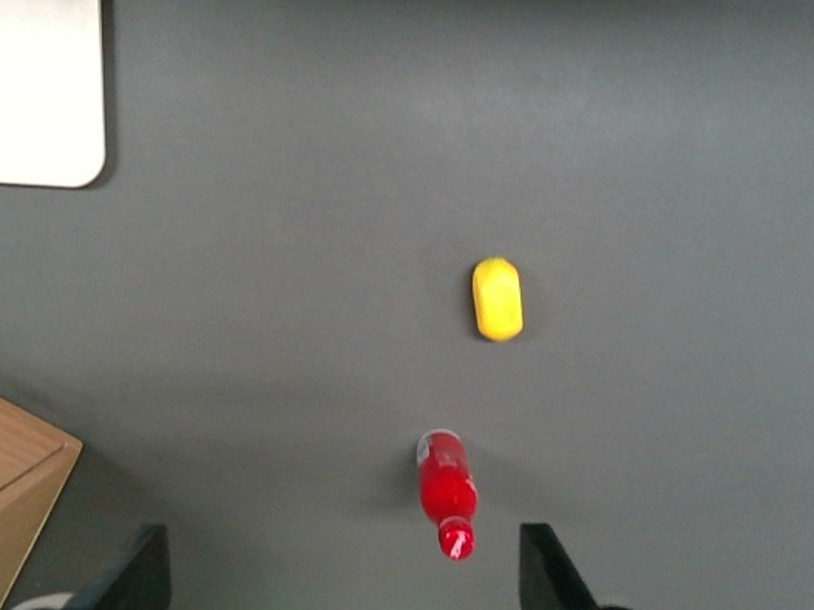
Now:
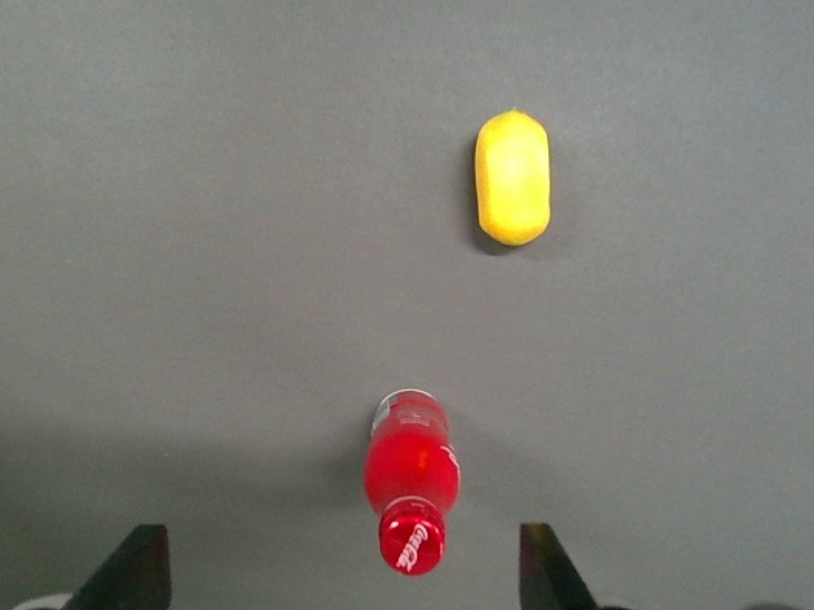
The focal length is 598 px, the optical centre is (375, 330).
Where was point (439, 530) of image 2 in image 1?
[470, 534]
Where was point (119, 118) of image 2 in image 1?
[233, 269]
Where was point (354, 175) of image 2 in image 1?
[393, 297]
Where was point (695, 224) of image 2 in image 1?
[618, 313]
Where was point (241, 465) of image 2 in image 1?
[330, 485]
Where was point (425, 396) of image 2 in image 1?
[449, 435]
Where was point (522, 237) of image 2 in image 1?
[507, 335]
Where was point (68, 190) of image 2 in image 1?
[202, 319]
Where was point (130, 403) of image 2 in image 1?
[254, 452]
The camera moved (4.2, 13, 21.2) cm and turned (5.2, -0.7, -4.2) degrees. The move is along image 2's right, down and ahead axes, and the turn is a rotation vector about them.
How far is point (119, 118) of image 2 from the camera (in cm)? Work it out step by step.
In image 1: (233, 269)
Lens distortion: small
Without the rotation = (233, 269) rotated by (-5.2, 0.7, 4.2) degrees = (244, 314)
Disparity in y = 314 - 118 = 196 px
Pixels from centre = 314 - 330 = -16 px
Depth = (focal length * move down - pixels from centre * move ahead) / disparity = (598 * 13 - (-16) * 21.2) / 196 = (7774 - (-339.2)) / 196 = 8113.2 / 196 = 41.4 cm
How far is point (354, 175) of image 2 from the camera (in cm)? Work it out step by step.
In image 1: (393, 297)
Lens distortion: small
Without the rotation = (393, 297) rotated by (-5.2, 0.7, 4.2) degrees = (401, 353)
Disparity in y = 353 - 175 = 178 px
Pixels from centre = 353 - 330 = 23 px
Depth = (focal length * move down - pixels from centre * move ahead) / disparity = (598 * 13 - 23 * 21.2) / 178 = (7774 - 487.6) / 178 = 7286.4 / 178 = 40.9 cm
